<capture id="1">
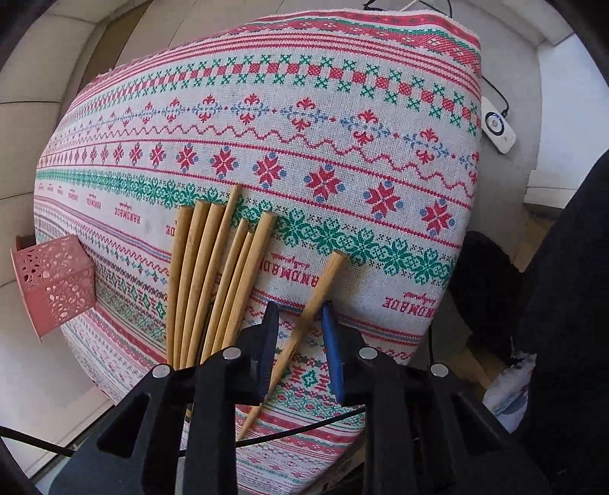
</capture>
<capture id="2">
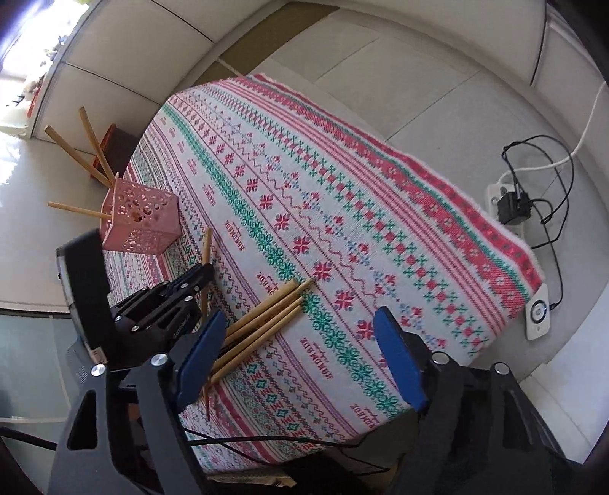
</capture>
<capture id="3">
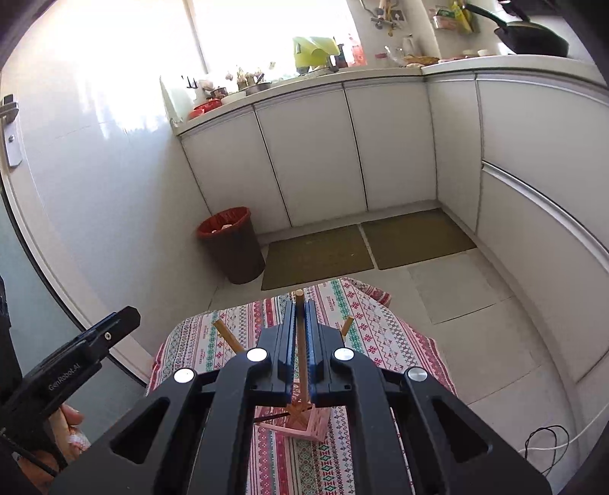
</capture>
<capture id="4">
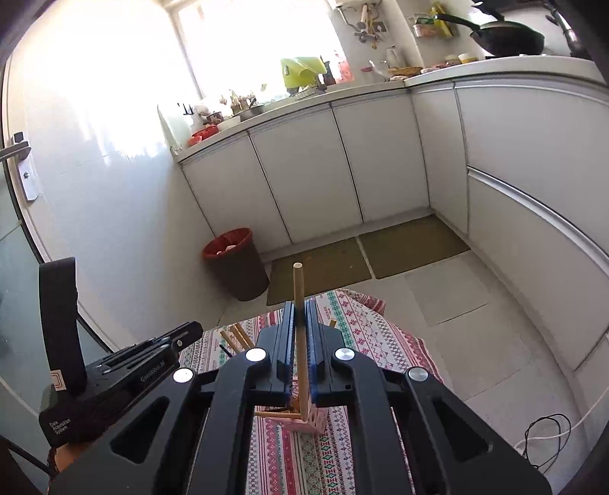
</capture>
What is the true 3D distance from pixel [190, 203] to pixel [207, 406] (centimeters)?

118.7 cm

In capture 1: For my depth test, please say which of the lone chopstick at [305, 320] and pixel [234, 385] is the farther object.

The lone chopstick at [305, 320]

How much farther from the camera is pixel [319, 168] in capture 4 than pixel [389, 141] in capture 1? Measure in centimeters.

98.2 cm

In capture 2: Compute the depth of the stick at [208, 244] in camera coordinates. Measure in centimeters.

24.0 cm

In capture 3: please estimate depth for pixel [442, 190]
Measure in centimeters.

101.1 cm

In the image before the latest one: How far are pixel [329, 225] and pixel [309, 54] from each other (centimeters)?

97.2 cm

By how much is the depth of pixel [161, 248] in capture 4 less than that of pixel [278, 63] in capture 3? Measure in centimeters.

39.4 cm

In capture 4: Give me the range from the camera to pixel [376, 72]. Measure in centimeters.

111.1 cm

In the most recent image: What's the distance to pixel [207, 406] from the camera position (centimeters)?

6.4 cm

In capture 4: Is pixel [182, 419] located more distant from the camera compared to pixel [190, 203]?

No

